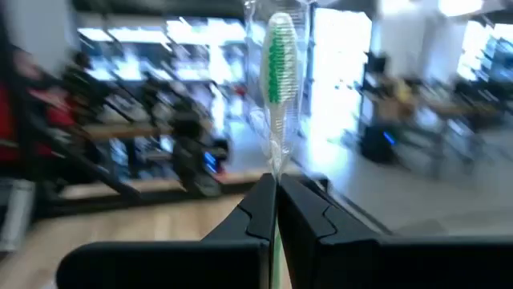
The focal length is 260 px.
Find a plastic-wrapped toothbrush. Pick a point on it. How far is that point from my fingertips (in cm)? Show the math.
Where the fingertips would meet: at (280, 186), depth ≈ 10.9 cm
Plastic-wrapped toothbrush: at (278, 67), depth ≈ 10.1 cm
Forward = object depth - fingertip depth = 10.1 - 10.9 = -0.8 cm
Right of the fingertips ≈ -0.1 cm
Down from the fingertips ≈ -4.7 cm
Total distance = sqrt(forward^2 + right^2 + down^2) = sqrt((-0.8)^2 + (-0.1)^2 + (-4.7)^2) = 4.8 cm
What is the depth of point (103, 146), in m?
1.611
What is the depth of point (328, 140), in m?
4.141
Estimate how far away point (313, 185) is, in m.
0.806
